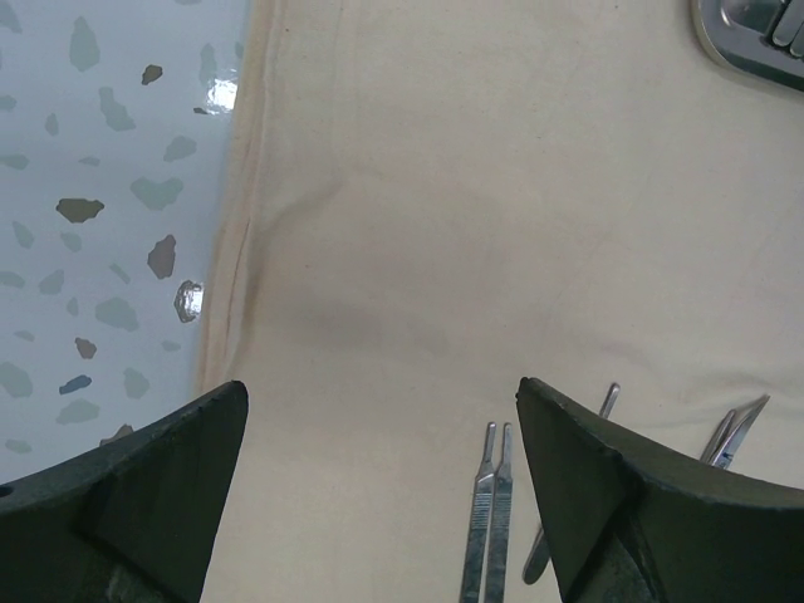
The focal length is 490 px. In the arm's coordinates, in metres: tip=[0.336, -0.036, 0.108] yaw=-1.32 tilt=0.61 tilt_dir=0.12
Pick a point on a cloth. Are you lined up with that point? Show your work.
Cloth: pixel (484, 195)
Spot straight below the gripper: (374, 310)
Offset right in the image ≈ 0.052 m
Offset up in the image ≈ 0.055 m
Image right, in the arm's axes = (cos(yaw), sin(yaw)) = (cos(-1.32), sin(-1.32)) = (0.248, -0.969)
Image up, in the arm's axes = (-sin(yaw), cos(yaw)) = (0.969, 0.248)
Move = offset right × image right + offset up × image up = 0.052 × (0.248, -0.969) + 0.055 × (0.969, 0.248) = (0.066, -0.037) m
Goal = tip + move = (0.336, -0.036) + (0.066, -0.037) = (0.402, -0.073) m
Length of the move = √(0.066² + (-0.037)²) = 0.076 m
Lined up (within 0.02 m)? 0.076 ≥ 0.02, so no
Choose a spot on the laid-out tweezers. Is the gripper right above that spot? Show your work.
Laid-out tweezers: pixel (493, 484)
Spot straight below the gripper: (374, 310)
Offset right in the image ≈ 0.065 m
Offset up in the image ≈ -0.102 m
Image right, in the arm's axes = (cos(yaw), sin(yaw)) = (cos(-1.32), sin(-1.32)) = (0.248, -0.969)
Image up, in the arm's axes = (-sin(yaw), cos(yaw)) = (0.969, 0.248)
Move = offset right × image right + offset up × image up = 0.065 × (0.248, -0.969) + (-0.102) × (0.969, 0.248) = (-0.083, -0.088) m
Goal = tip + move = (0.336, -0.036) + (-0.083, -0.088) = (0.253, -0.124) m
Length of the move = √((-0.083)² + (-0.088)²) = 0.121 m
Lined up (within 0.02 m)? 0.121 ≥ 0.02, so no
